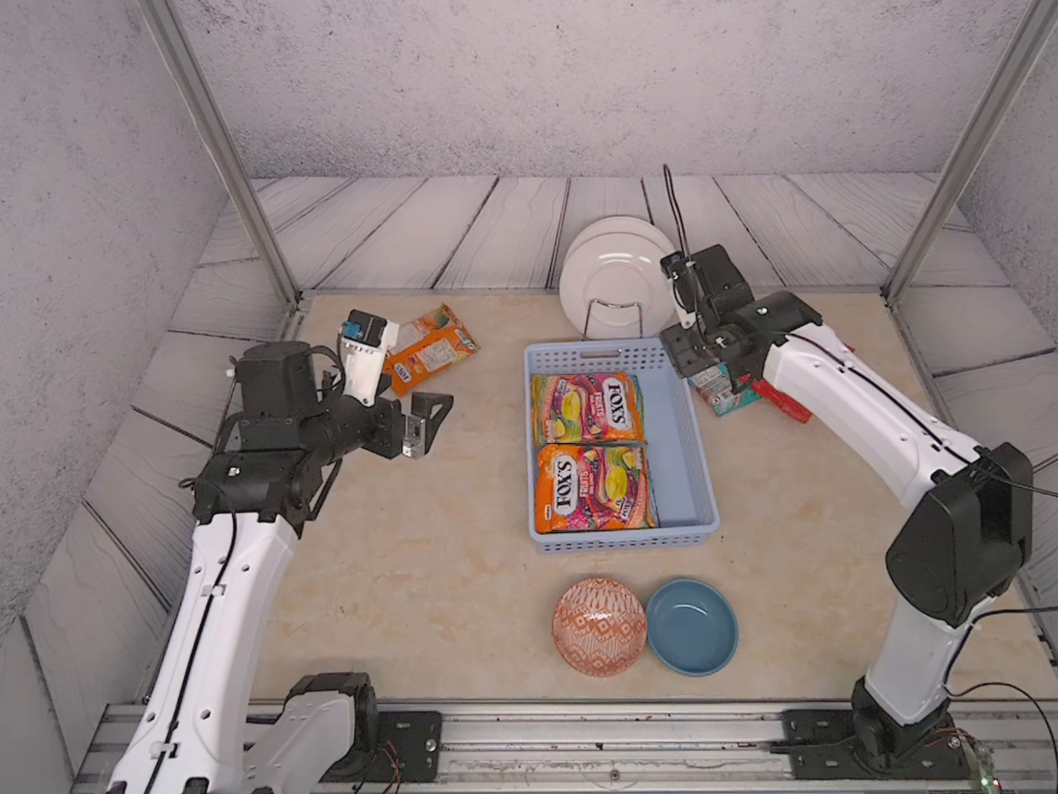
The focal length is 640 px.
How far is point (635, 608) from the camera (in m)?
0.808
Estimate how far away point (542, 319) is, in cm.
119.4
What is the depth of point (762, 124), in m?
1.004
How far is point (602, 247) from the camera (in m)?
1.054
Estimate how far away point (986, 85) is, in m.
0.953
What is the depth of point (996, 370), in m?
1.004
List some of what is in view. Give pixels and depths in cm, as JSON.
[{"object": "metal wire plate rack", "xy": [595, 302], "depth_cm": 104.3}, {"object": "blue bowl", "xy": [692, 626], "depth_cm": 82.7}]
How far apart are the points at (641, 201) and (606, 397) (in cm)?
34.9
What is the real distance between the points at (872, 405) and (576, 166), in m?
0.670
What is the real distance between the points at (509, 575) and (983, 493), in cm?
59.0
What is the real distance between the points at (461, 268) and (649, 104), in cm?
46.6
